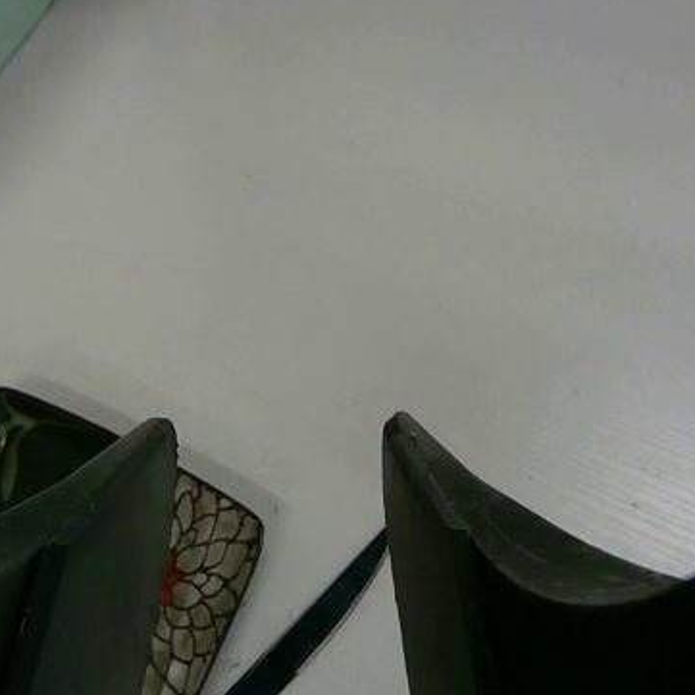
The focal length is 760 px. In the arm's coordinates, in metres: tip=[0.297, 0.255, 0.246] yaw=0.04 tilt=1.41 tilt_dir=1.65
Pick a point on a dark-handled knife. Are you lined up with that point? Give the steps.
Dark-handled knife: at (282, 665)
Where the gripper would land if lowered vertically: (432, 622)
Error right in the picture ≈ -0.068 m
Error up in the picture ≈ -0.014 m
Picture right, in the arm's axes = (cos(yaw), sin(yaw)) = (cos(0.04), sin(0.04)) = (0.999, 0.040)
Picture up, in the arm's axes = (-sin(yaw), cos(yaw)) = (-0.040, 0.999)
Move = error right × picture right + error up × picture up = -0.068 × (0.999, 0.040) + (-0.014) × (-0.040, 0.999) = (-0.067, -0.017) m
Goal = tip + move = (0.297, 0.255) + (-0.067, -0.017) = (0.230, 0.238) m
Distance to move = √((-0.067)² + (-0.017)²) = 0.069 m
Lined up (within 0.02 m)? 0.069 ≥ 0.02, so no
